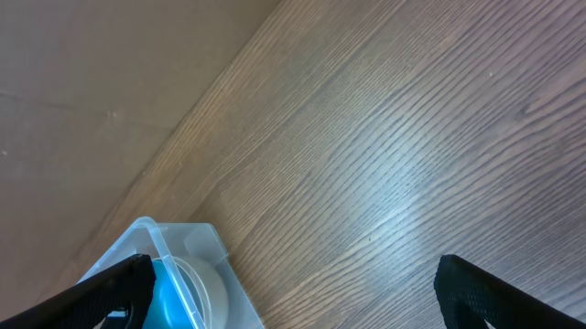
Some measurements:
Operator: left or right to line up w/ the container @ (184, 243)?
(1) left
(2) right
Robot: 1
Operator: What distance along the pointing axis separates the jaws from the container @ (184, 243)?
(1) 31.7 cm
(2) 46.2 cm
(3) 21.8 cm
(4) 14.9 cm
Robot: 1
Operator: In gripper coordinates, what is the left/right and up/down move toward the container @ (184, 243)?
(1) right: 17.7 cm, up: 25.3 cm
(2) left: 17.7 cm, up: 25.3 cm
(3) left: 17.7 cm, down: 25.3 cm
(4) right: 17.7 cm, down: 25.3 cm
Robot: 3
